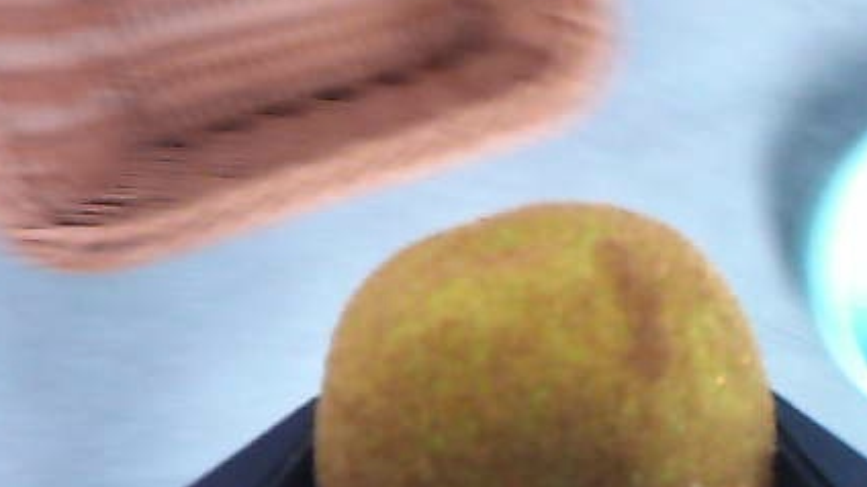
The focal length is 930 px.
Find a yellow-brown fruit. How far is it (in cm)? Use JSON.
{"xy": [549, 453], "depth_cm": 9.0}
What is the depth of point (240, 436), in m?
0.339
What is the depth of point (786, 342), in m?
0.375
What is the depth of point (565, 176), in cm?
35.8
